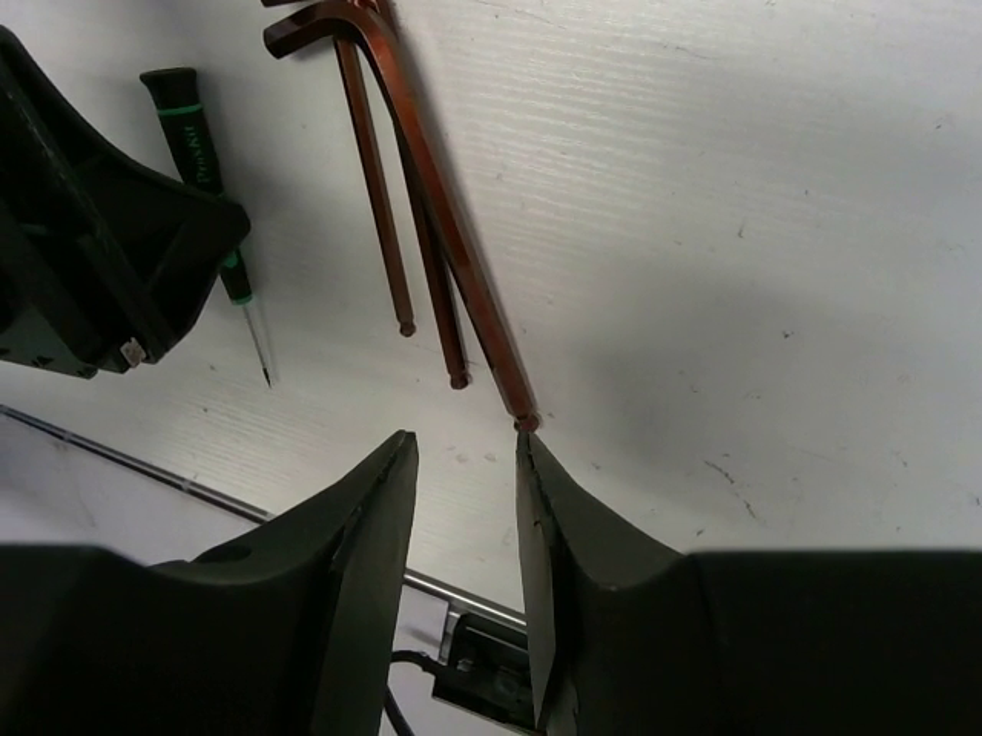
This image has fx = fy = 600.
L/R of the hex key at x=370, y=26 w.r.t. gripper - left
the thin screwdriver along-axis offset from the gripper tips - 14.5 centimeters
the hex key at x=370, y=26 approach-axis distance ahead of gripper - 12.1 centimeters
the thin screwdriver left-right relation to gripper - left
